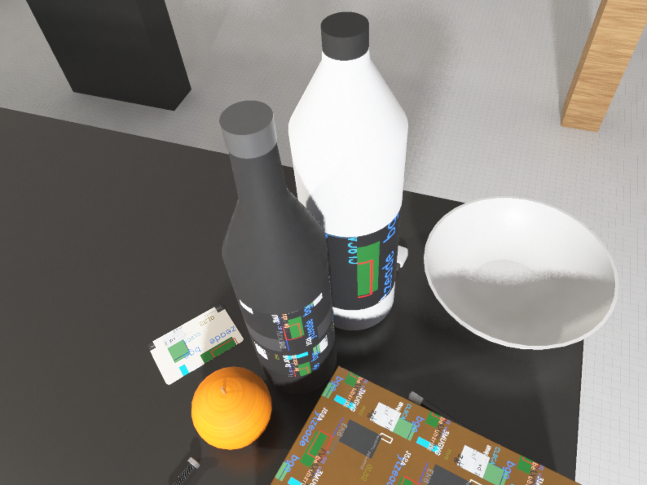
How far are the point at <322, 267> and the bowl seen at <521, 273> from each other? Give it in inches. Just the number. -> 11.3
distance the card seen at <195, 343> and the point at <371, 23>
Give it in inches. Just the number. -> 76.6
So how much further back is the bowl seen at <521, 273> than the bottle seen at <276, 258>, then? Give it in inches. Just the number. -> 8.7
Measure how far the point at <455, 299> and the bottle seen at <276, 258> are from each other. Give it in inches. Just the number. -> 10.3
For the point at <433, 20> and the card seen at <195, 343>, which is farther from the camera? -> point at <433, 20>
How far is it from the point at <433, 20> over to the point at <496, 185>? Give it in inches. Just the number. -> 36.9
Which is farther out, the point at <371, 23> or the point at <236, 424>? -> point at <371, 23>
